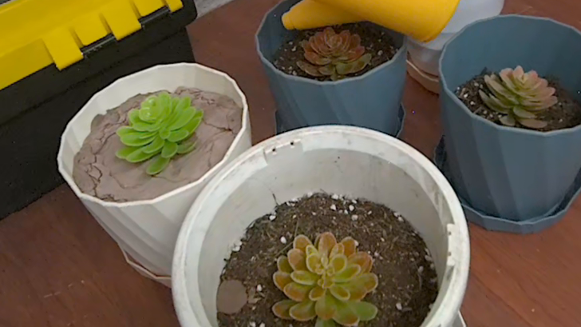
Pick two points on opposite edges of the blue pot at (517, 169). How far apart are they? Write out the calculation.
Actual size ≈ 16.9 cm
Opposite edges: (529, 16), (529, 221)
Size in pixels = 221 - 16 = 205 px
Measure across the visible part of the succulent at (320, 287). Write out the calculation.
Actual size ≈ 5.7 cm
Opposite edges: (278, 287), (375, 287)
Size in pixels = 375 - 278 = 97 px
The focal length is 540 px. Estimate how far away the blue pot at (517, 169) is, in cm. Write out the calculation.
Depth = focal length · actual size / size in pixels = 540 · 16.9 / 205 = 44.5 cm
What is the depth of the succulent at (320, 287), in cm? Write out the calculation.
Depth = focal length · actual size / size in pixels = 540 · 5.7 / 97 = 31.7 cm
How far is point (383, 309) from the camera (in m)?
0.324
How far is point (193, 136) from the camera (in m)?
0.419
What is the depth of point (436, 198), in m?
0.331
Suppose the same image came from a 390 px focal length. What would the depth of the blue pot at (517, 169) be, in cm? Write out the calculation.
Depth = focal length · actual size / size in pixels = 390 · 16.9 / 205 = 32.2 cm
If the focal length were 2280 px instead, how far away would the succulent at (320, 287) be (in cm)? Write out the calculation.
Depth = focal length · actual size / size in pixels = 2280 · 5.7 / 97 = 134.0 cm
